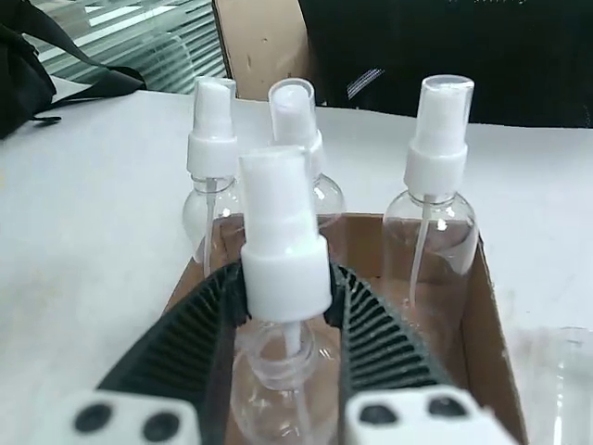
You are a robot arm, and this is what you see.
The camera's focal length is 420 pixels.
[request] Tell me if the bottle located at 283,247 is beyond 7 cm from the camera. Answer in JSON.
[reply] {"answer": true}
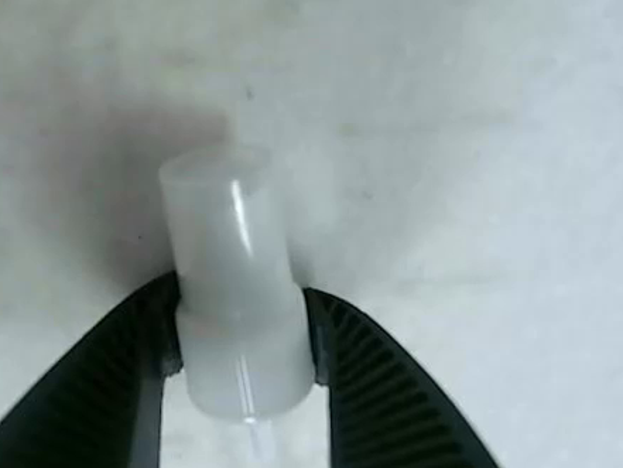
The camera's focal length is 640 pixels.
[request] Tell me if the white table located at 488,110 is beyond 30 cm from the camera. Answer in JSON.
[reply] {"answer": false}
